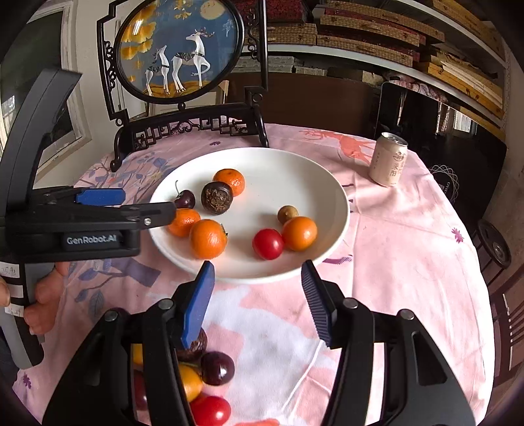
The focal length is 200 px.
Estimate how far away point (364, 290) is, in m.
0.179
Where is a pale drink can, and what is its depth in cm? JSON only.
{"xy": [390, 153], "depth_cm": 28.2}
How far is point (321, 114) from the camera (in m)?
0.945
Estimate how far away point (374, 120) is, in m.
0.844
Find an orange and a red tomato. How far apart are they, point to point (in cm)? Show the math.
Orange: at (299, 231), depth ~ 19.8 cm
Red tomato: at (268, 243), depth ~ 19.3 cm
Offset in the image plane ~ 3.3 cm
Depth offset = 19.8 - 19.3 = 0.5 cm
Total distance = sqrt(offset in the image plane**2 + depth offset**2) = sqrt(3.3**2 + 0.5**2) = 3.3 cm
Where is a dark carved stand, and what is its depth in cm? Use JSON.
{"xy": [241, 119], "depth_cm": 44.2}
